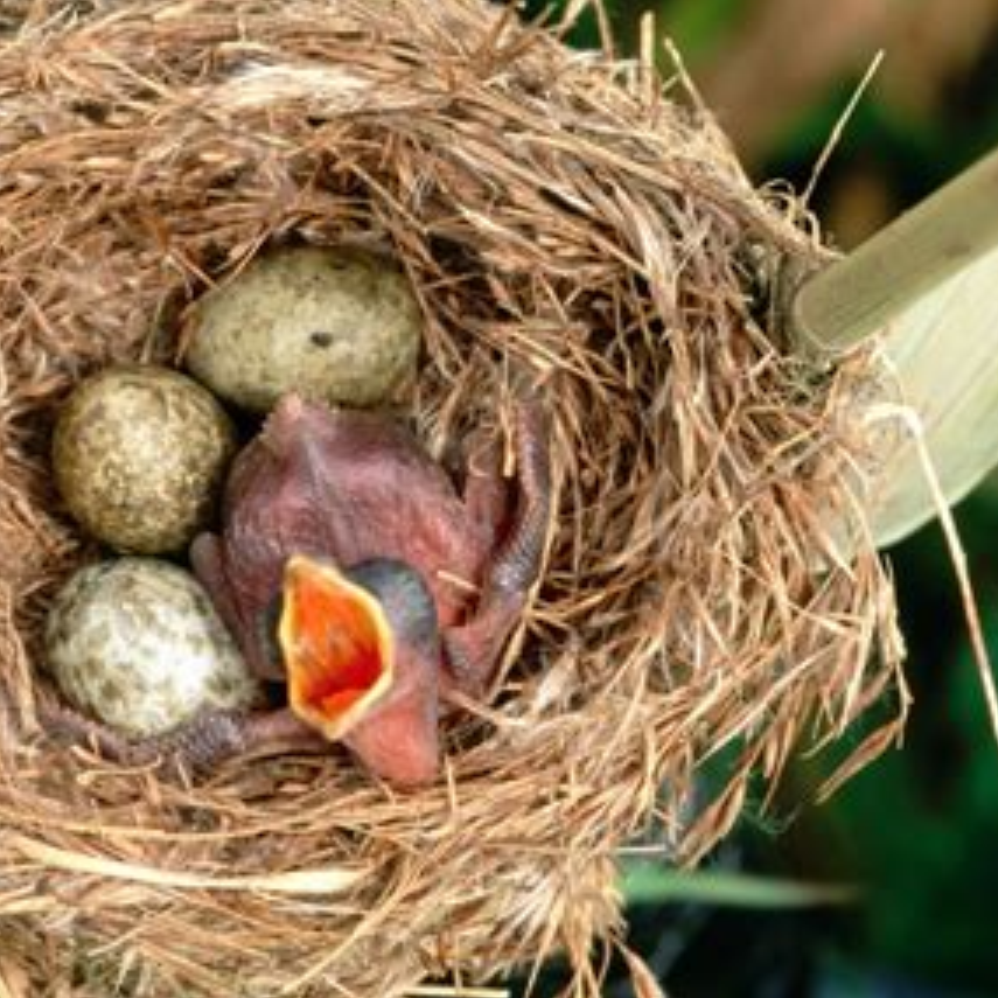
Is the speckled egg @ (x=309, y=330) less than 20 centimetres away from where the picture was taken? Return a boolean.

false

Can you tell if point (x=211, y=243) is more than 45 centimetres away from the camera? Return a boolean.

false

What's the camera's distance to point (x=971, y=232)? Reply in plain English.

Along the camera's viewing axis, point (x=971, y=232) is 21.6 centimetres out.

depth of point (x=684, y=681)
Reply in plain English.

From the lens, point (x=684, y=681) is about 26.9 centimetres away.

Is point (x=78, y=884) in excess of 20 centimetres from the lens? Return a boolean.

true

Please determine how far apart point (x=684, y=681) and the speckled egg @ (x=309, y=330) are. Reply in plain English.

The straight-line distance between point (x=684, y=681) and the speckled egg @ (x=309, y=330) is 4.4 centimetres.

